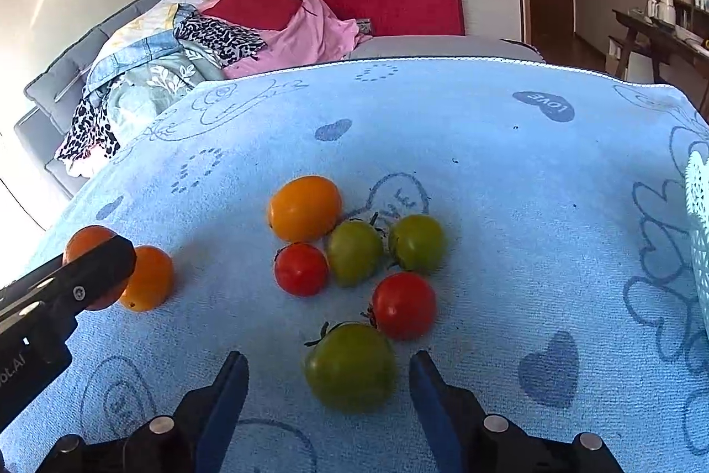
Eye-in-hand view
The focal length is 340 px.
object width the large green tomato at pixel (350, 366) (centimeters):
3.5
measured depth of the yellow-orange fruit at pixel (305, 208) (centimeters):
18.4
